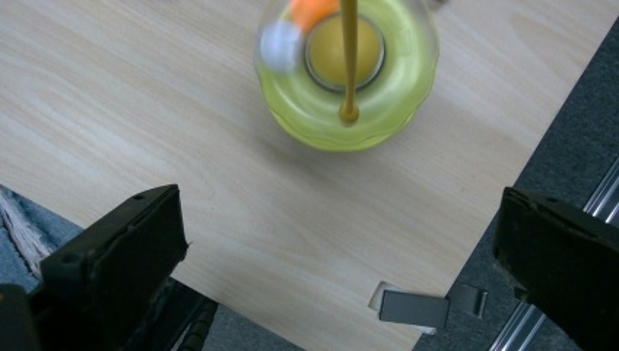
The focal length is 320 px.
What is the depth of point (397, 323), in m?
0.212
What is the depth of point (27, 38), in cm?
19.6
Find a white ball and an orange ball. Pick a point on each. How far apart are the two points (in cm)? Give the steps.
White ball: pixel (282, 34), depth ~ 14.6 cm
Orange ball: pixel (310, 15), depth ~ 14.3 cm
Gap across the image ~ 1.5 cm
Depth gap = 14.6 - 14.3 = 0.3 cm
Total distance = sqrt(gap across the image**2 + depth gap**2) = sqrt(1.5**2 + 0.3**2) = 1.5 cm
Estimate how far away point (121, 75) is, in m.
0.198
